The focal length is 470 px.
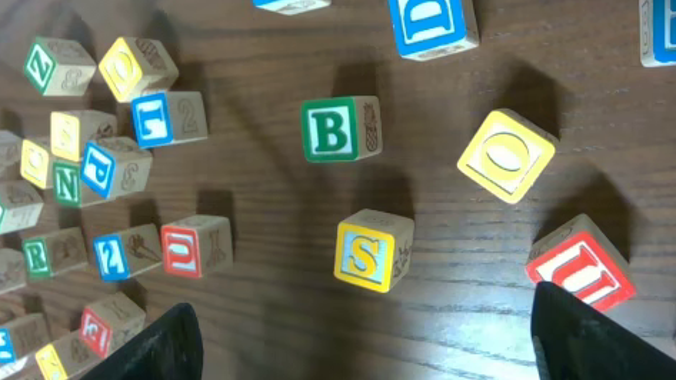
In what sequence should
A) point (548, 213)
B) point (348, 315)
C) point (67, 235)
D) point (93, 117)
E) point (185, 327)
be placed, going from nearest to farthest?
point (185, 327) → point (548, 213) → point (348, 315) → point (93, 117) → point (67, 235)

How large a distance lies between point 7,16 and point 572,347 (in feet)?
1.514

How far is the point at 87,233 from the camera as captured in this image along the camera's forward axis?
1.224ft

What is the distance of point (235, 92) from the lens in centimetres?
28.1

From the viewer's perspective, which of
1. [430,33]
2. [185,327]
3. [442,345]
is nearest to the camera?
[185,327]

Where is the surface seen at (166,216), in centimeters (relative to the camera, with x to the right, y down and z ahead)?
(-11.9, 1.8, 32.8)

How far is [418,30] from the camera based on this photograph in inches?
7.59

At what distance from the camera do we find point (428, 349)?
253 millimetres

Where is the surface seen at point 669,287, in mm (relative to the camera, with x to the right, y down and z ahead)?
(141, 42, 194)

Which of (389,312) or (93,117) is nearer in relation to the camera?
(389,312)

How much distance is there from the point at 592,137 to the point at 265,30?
181mm

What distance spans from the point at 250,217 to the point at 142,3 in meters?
0.161

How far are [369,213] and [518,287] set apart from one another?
0.267 ft

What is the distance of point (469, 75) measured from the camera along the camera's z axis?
216mm

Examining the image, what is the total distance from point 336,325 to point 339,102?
0.135m

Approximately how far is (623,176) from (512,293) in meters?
0.075

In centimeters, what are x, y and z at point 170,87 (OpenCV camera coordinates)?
(-11.0, -6.8, 30.5)

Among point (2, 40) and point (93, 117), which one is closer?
point (93, 117)

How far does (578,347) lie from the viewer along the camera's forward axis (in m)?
0.075

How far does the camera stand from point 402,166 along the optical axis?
0.240 metres

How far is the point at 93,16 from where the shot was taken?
328 millimetres

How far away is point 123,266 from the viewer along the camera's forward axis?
0.312 meters

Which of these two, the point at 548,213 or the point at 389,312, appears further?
the point at 389,312
